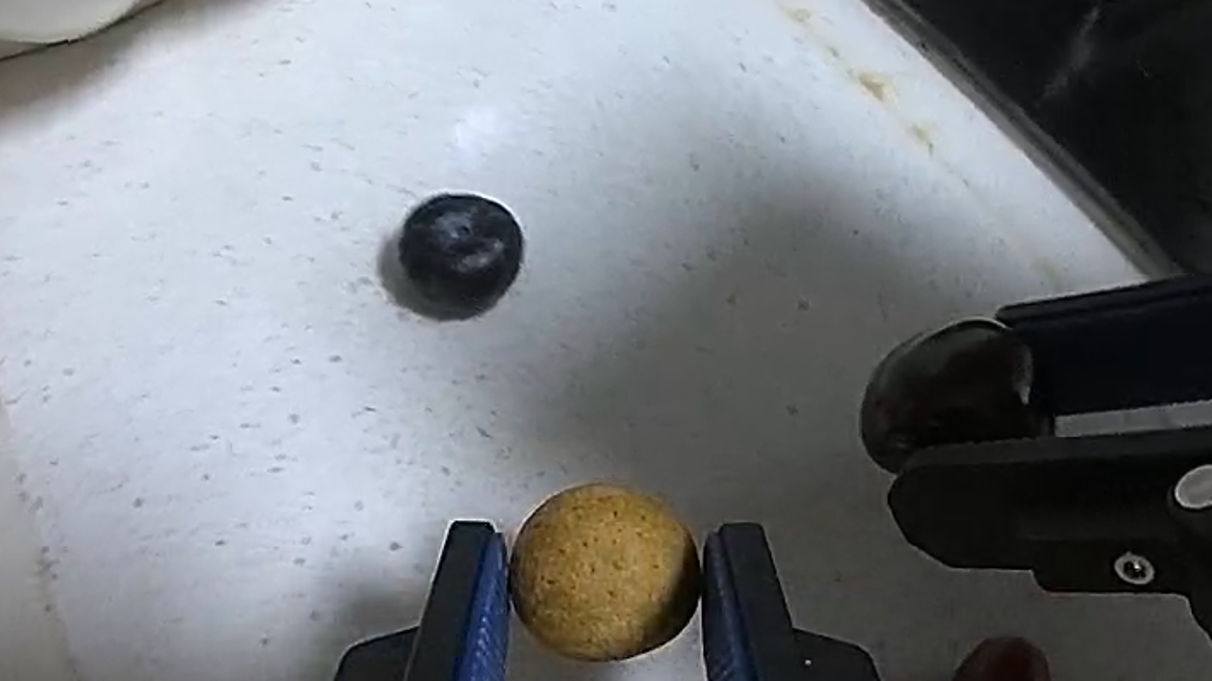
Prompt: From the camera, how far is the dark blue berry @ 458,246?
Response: 17.7 cm from the camera.

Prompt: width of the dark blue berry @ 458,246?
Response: Approximately 2.2 cm.

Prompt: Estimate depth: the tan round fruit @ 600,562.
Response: Roughly 11.6 cm.

